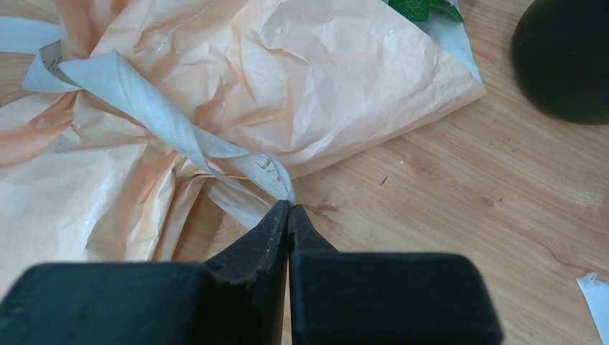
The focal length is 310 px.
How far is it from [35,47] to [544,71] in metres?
0.345

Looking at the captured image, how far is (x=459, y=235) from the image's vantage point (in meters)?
0.206

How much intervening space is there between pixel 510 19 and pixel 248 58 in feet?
0.642

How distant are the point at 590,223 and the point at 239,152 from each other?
0.235 metres

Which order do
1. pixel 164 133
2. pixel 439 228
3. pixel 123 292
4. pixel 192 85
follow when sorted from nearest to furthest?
pixel 123 292 → pixel 164 133 → pixel 192 85 → pixel 439 228

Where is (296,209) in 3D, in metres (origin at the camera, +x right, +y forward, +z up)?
(-0.002, 0.131, -0.016)

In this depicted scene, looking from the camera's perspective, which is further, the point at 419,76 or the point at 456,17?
the point at 456,17

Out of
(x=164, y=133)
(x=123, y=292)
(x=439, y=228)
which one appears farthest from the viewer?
(x=439, y=228)

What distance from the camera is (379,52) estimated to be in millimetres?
163

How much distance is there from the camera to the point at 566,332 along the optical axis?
19.8 cm

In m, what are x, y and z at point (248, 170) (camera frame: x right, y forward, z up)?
(-0.025, 0.148, 0.000)

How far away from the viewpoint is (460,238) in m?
0.206

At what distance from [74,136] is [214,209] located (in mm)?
90

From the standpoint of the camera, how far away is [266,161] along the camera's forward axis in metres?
0.145

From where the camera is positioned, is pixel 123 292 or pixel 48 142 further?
pixel 48 142

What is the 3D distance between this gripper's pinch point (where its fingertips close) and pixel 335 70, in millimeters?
76

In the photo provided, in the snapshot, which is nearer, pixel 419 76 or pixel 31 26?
pixel 419 76

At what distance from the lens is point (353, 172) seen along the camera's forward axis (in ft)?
0.693

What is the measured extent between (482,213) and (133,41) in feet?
0.769

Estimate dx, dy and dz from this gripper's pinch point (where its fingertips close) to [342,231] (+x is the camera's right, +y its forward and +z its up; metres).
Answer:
(0.033, 0.058, -0.023)

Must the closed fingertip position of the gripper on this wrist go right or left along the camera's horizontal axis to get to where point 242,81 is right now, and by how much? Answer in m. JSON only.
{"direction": "left", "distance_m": 0.026}

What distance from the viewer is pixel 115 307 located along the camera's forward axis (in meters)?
0.032

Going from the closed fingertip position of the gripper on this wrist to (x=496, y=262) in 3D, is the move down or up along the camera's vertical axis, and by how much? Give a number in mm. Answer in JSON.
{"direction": "down", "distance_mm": 43}

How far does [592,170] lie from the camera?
0.684 feet

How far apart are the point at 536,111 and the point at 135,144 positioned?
0.256 m

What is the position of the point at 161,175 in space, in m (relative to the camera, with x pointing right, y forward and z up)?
(-0.072, 0.159, -0.002)

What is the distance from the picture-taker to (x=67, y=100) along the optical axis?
16.7 centimetres
